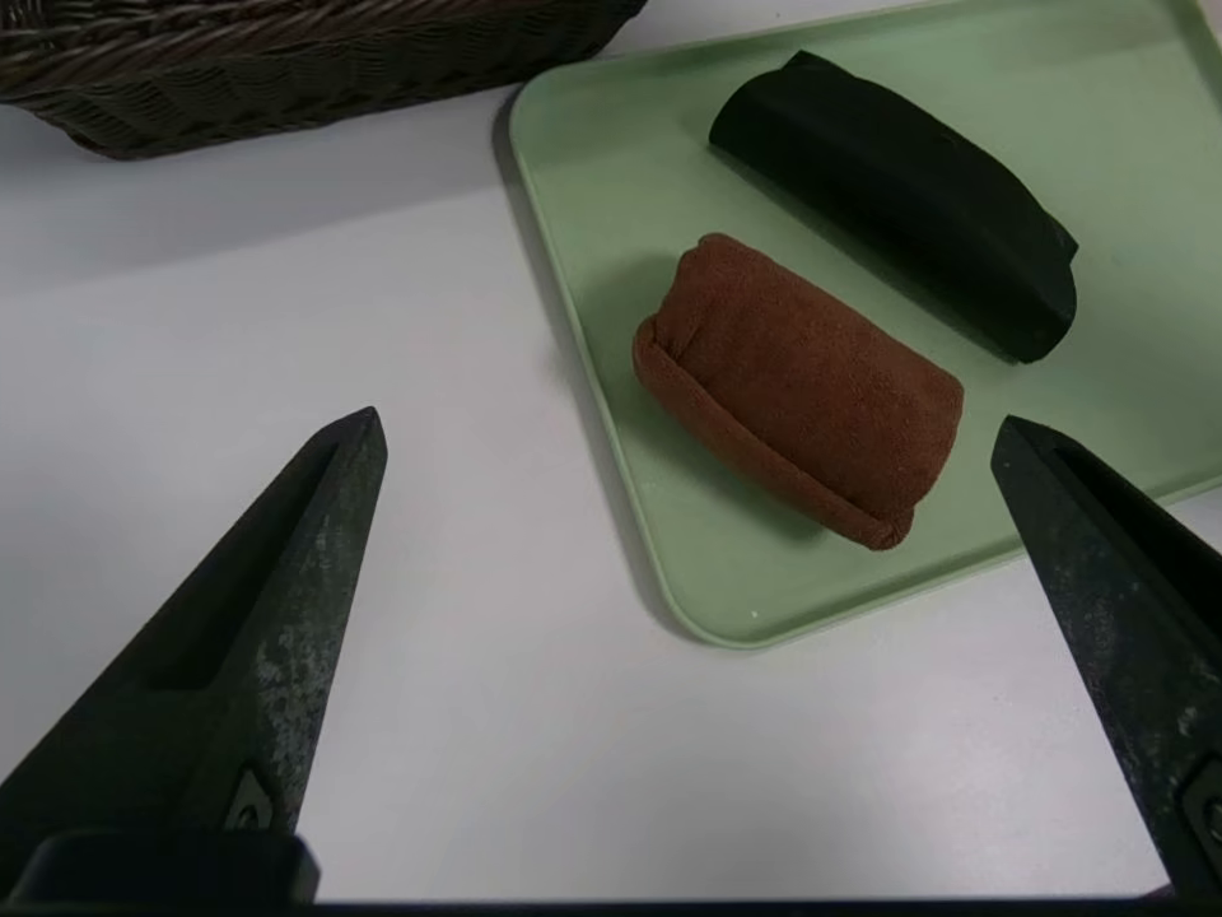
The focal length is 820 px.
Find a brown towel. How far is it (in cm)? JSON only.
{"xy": [801, 389], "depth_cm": 28.5}
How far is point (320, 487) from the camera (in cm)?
10.3
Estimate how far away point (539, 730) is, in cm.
30.5
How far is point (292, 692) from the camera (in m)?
0.087
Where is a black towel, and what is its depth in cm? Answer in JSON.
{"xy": [899, 215], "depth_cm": 34.3}
